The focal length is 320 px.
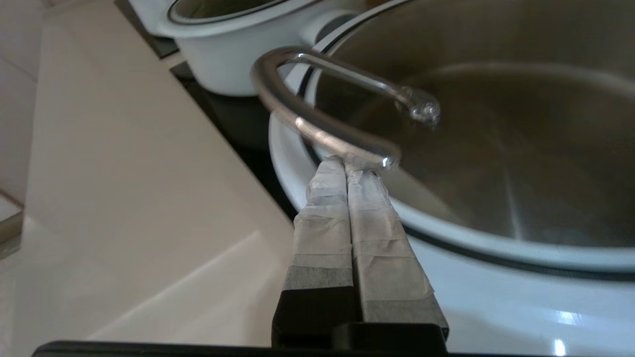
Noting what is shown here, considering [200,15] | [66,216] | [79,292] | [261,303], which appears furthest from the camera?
[200,15]

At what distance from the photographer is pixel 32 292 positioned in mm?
312

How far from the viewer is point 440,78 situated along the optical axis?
1.180 ft

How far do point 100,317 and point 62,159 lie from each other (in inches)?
12.92

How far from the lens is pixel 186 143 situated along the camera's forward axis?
440mm

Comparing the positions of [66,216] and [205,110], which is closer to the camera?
[66,216]

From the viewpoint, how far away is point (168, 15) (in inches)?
18.51

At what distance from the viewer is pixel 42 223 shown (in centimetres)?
38.5

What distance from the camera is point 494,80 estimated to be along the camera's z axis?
0.345m

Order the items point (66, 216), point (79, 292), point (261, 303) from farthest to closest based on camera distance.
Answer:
1. point (66, 216)
2. point (79, 292)
3. point (261, 303)

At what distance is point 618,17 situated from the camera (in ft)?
0.942

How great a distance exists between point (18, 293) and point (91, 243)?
7.4 centimetres

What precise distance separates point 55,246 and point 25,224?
82mm

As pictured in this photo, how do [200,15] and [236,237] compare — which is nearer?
[236,237]

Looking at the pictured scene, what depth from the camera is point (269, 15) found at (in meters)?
0.397

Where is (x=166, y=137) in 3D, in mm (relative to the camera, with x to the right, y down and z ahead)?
(-222, -61, 462)

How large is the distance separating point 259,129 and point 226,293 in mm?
229

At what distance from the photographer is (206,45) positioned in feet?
1.422

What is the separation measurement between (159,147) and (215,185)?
148mm

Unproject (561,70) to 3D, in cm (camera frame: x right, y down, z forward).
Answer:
(24.9, -11.3, 32.4)

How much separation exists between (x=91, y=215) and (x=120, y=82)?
0.404m

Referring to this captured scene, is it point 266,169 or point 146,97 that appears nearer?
point 266,169

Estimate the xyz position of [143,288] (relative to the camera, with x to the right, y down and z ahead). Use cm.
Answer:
(-15.7, 9.7, 28.4)
